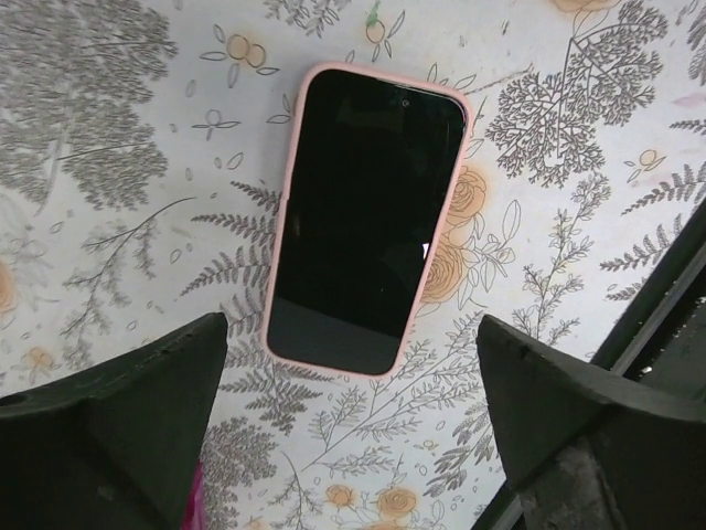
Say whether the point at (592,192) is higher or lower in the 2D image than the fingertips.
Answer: The point at (592,192) is higher in the 2D image.
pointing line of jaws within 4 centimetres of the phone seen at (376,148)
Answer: Yes.
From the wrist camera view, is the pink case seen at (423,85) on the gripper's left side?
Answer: No.
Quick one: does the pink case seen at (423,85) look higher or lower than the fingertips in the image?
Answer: In the image, the pink case seen at (423,85) appears higher than the fingertips.
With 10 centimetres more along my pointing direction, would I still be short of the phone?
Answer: No.
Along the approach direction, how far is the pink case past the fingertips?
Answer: About 9.4 centimetres, forward only.
